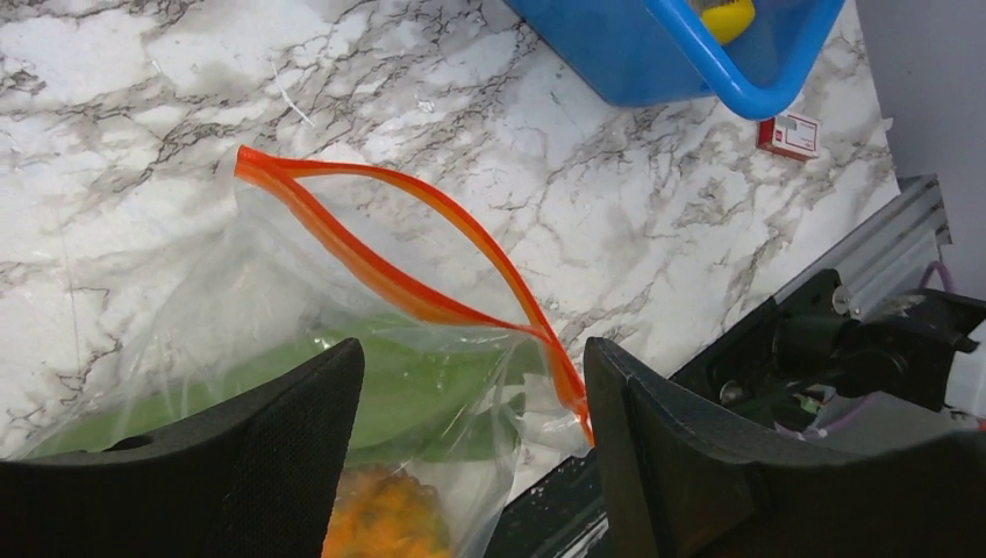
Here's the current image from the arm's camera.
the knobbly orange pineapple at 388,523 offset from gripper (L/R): left 4.7 centimetres
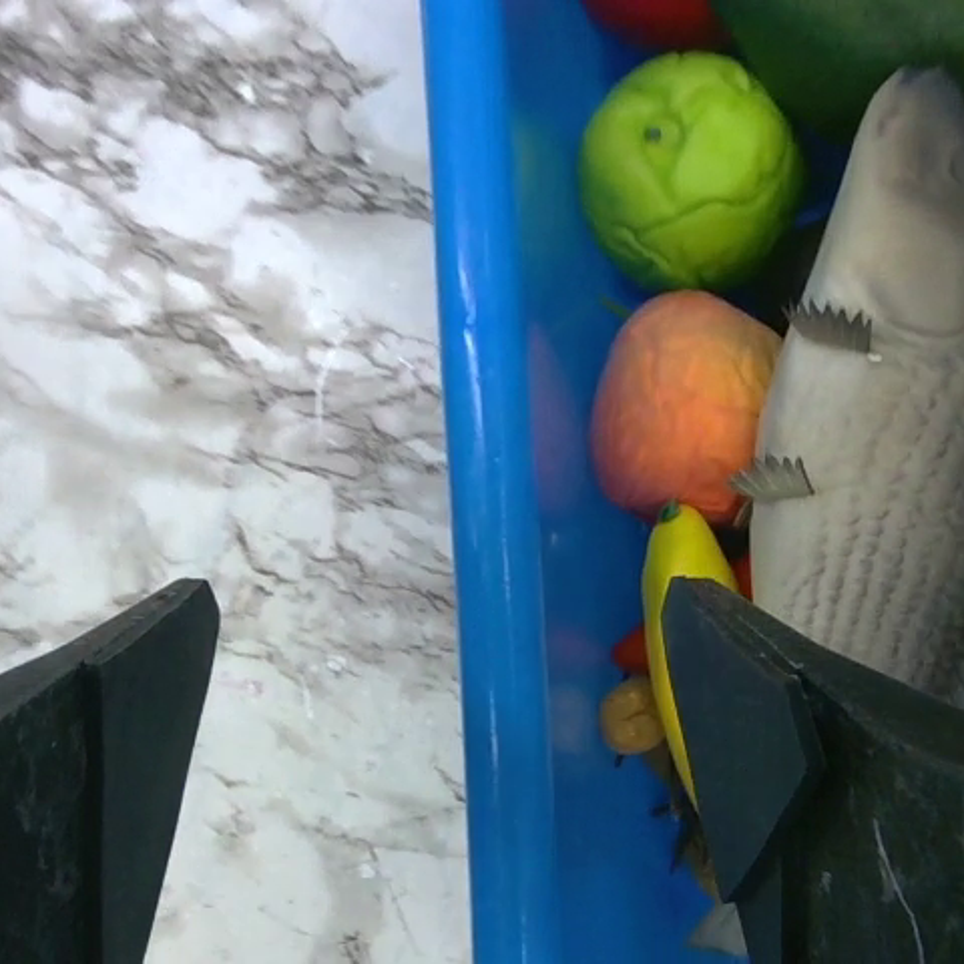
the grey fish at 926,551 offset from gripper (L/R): right 10.4 centimetres
